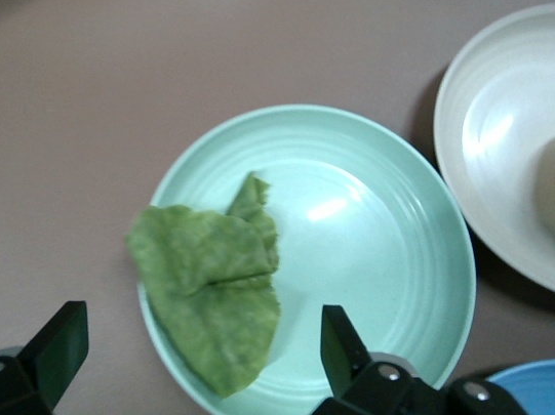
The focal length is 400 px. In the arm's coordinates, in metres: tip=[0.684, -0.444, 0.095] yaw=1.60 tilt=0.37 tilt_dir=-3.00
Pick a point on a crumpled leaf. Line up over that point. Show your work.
Crumpled leaf: pixel (211, 277)
Going straight down, the gripper lands at: (218, 313)
Gap right in the image ≈ -0.003 m
Gap up in the image ≈ 0.020 m
Image right, in the arm's axes = (cos(yaw), sin(yaw)) = (cos(1.60), sin(1.60)) = (-0.029, 1.000)
Image up, in the arm's axes = (-sin(yaw), cos(yaw)) = (-1.000, -0.029)
Move = gap right · image right + gap up · image up = -0.003 · (-0.029, 1.000) + 0.020 · (-1.000, -0.029) = (-0.020, -0.004) m
Target = tip + move = (0.684, -0.444) + (-0.020, -0.004) = (0.664, -0.448) m
Length of the move = √((-0.020)² + (-0.004)²) = 0.02040 m
Lined up to begin with (within 0.02 m)? 0.02040 ≥ 0.02, so no
